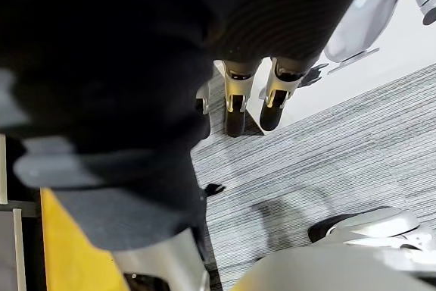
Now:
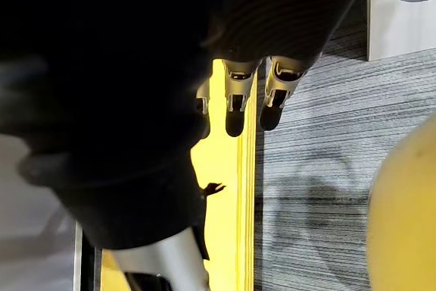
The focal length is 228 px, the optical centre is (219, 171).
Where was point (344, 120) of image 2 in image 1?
[262, 183]
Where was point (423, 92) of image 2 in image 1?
[312, 150]
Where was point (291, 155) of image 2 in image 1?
[230, 224]
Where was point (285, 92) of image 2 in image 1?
on the gripper
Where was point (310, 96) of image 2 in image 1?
[231, 169]
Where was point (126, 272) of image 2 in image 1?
on the gripper
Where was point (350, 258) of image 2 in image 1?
out of view
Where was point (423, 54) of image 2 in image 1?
[302, 123]
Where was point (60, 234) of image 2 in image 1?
out of view
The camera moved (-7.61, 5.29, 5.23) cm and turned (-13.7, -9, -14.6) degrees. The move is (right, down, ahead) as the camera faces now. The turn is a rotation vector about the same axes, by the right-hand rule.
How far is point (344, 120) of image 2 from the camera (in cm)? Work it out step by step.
Match in image 1: (262, 183)
Lens distortion: small
Corrected for the turn = (262, 183) rotated by (13.7, 9, 14.6) degrees = (303, 144)
Parallax in x = 303 - 344 = -41 px
Pixels from centre = 303 - 219 = 84 px
Depth = (focal length × move right - pixels from centre × move ahead) / parallax = (228 × (-7.61) - 84 × 5.23) / (-41) = (-1735.08 - 439.32) / (-41) = -2174.4 / (-41) = 53.0 cm
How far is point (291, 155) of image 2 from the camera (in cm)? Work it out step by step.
Match in image 1: (230, 224)
Lens distortion: small
Corrected for the turn = (230, 224) rotated by (13.7, 9, 14.6) degrees = (259, 175)
Parallax in x = 259 - 291 = -32 px
Pixels from centre = 259 - 219 = 40 px
Depth = (focal length × move right - pixels from centre × move ahead) / parallax = (228 × (-7.61) - 40 × 5.23) / (-32) = (-1735.08 - 209.2) / (-32) = -1944.28 / (-32) = 60.8 cm
